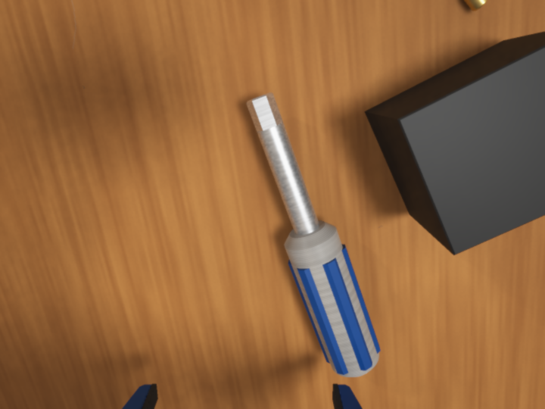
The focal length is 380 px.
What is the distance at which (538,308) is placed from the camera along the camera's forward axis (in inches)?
6.02

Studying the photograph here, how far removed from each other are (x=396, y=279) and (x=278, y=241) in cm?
4.9

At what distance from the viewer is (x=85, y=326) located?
0.156 m

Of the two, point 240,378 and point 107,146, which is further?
point 240,378

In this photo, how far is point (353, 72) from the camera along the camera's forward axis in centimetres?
12.8

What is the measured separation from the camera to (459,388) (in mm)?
164

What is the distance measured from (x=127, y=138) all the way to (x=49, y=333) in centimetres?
8.9

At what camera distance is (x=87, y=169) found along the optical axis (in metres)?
0.137

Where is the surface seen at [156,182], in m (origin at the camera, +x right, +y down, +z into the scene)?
(-0.042, -0.008, 0.139)

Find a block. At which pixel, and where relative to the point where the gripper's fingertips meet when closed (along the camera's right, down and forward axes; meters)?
(471,144), offset (0.060, -0.083, -0.043)

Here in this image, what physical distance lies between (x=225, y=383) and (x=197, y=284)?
4.8cm

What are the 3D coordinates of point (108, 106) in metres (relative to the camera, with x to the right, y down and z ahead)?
(-0.056, -0.033, 0.131)

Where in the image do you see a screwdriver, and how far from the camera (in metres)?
(317, 257), 0.125 metres

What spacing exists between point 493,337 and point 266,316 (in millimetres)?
93

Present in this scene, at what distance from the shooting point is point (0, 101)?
13.1cm

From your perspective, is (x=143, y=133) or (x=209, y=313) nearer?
(x=143, y=133)

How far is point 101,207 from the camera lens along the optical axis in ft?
0.464

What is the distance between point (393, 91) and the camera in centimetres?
12.9
